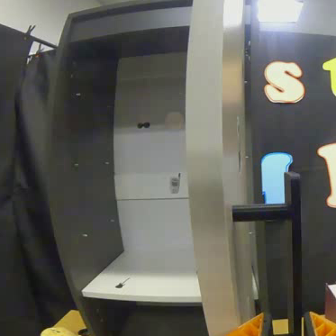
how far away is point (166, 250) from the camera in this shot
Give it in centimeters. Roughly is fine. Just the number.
77
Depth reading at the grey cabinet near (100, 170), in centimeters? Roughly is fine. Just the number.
73
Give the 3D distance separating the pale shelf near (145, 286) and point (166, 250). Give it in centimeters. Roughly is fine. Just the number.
22
